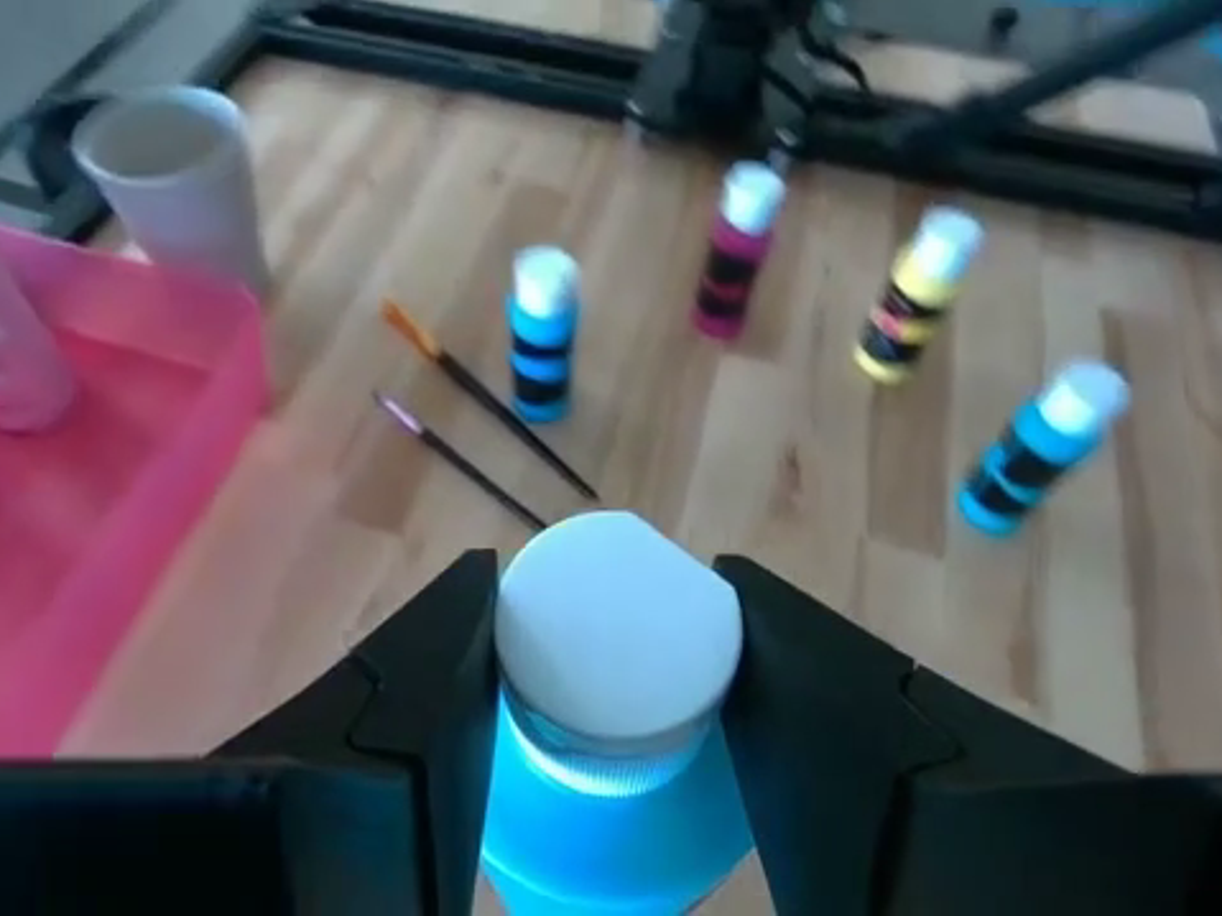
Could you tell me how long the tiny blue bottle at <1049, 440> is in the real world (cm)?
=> 10.0
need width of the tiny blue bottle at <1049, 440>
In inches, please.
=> 1.3
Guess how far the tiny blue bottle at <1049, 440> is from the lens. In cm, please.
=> 36.9
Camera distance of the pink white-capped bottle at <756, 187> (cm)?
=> 42.8
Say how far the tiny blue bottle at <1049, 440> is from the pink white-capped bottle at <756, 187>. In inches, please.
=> 7.3
